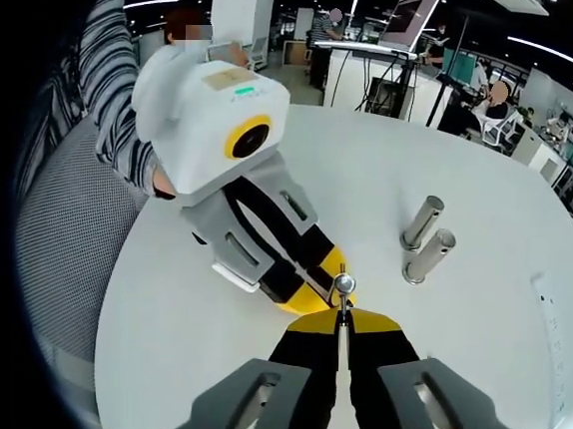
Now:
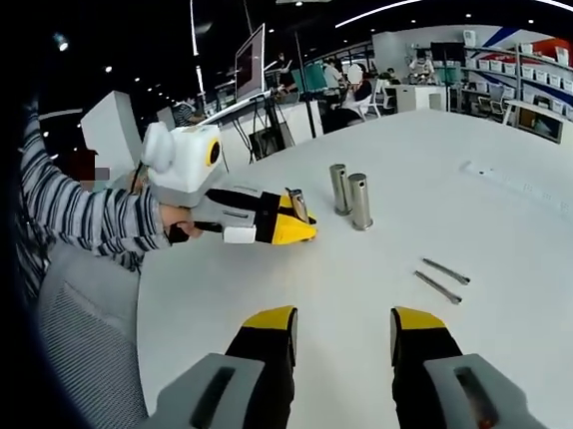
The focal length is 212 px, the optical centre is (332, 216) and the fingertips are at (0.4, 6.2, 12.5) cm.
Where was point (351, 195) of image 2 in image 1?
[426, 242]
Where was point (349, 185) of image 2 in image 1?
[433, 234]
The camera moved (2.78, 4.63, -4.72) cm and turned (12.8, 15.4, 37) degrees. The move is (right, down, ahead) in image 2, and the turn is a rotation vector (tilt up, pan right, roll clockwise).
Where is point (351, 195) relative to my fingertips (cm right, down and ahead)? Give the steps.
Same point in image 1: (426, 242)
Lens distortion: small
Corrected for the turn = (426, 242) rotated by (-12.8, -15.4, -37) degrees = (380, 243)
Disparity in y = 243 − 195 = 48 px
Pixels from centre = 243 − 216 = 27 px
Depth = (focal length × move down − pixels from centre × move ahead) ÷ disparity = (212 × 4.63 − 27 × (-4.72)) ÷ 48 = (981.56 − (-127.44)) ÷ 48 = 1109 ÷ 48 = 23.1 cm
Right of the camera = (x − centre x) × depth ÷ focal length = (351 − 332) × 23.1 ÷ 212 = 2.1 cm
Down from the camera = (y − centre y) × depth ÷ focal length = (195 − 216) × 23.1 ÷ 212 = -2.3 cm
From the fingertips = (right, down, depth) − fingertips = (2.1, -2.3, 23.1) − (0.4, 6.2, 12.5) = (1.7, -8.5, 10.6) cm
Would closing now pinch that exact spot? no
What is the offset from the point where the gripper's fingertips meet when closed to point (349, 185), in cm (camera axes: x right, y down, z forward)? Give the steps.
Same point in image 1: (433, 234)
Lens distortion: small
Corrected for the turn = (433, 234) rotated by (-12.8, -15.4, -37) degrees = (379, 233)
Disparity in y = 233 − 185 = 48 px
Pixels from centre = 233 − 216 = 17 px
Depth = (focal length × move down − pixels from centre × move ahead) ÷ disparity = (212 × 4.63 − 17 × (-4.72)) ÷ 48 = (981.56 − (-80.24)) ÷ 48 = 1061.8 ÷ 48 = 22.1 cm
Right of the camera = (x − centre x) × depth ÷ focal length = (349 − 332) × 22.1 ÷ 212 = 1.8 cm
Down from the camera = (y − centre y) × depth ÷ focal length = (185 − 216) × 22.1 ÷ 212 = -3.2 cm
From the fingertips = (right, down, depth) − fingertips = (1.8, -3.2, 22.1) − (0.4, 6.2, 12.5) = (1.4, -9.4, 9.6) cm
Would closing now pinch that exact spot? no
